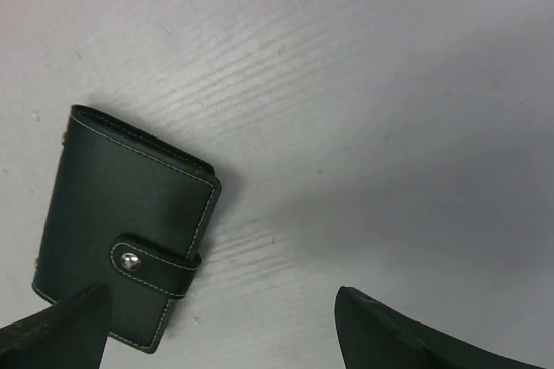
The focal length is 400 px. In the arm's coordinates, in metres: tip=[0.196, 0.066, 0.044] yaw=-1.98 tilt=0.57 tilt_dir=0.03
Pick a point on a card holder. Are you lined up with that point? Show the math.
Card holder: pixel (134, 199)
Going straight down, the gripper lands at: (249, 246)
Offset right in the image ≈ -0.049 m
Offset up in the image ≈ 0.025 m
Image right, in the arm's axes = (cos(yaw), sin(yaw)) = (cos(-1.98), sin(-1.98)) = (-0.398, -0.917)
Image up, in the arm's axes = (-sin(yaw), cos(yaw)) = (0.917, -0.398)
Move = offset right × image right + offset up × image up = -0.049 × (-0.398, -0.917) + 0.025 × (0.917, -0.398) = (0.042, 0.035) m
Goal = tip + move = (0.196, 0.066) + (0.042, 0.035) = (0.238, 0.101) m
Distance to move = √(0.042² + 0.035²) = 0.055 m
Lined up (within 0.02 m)? 0.055 ≥ 0.02, so no
